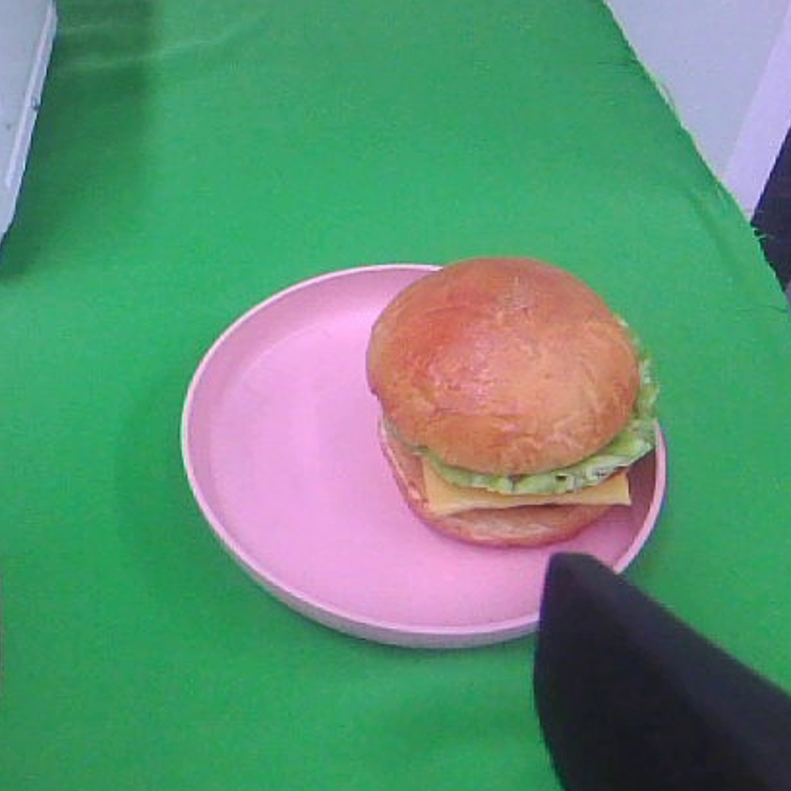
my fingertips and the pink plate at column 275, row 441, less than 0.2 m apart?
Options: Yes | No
No
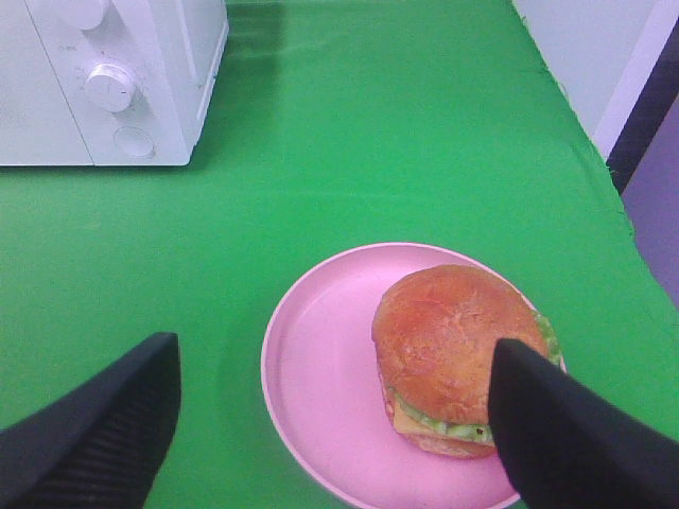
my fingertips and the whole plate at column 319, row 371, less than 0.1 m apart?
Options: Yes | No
No
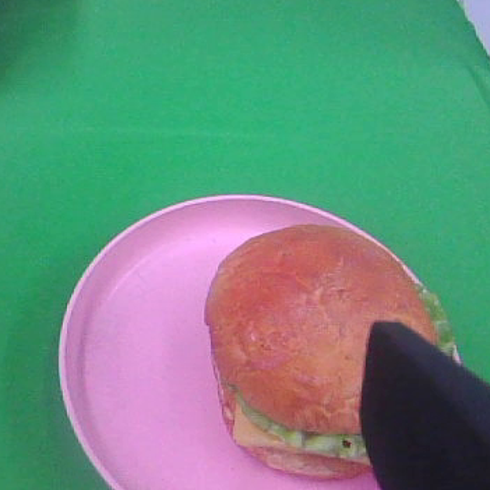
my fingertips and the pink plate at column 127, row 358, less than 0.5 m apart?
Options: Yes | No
Yes
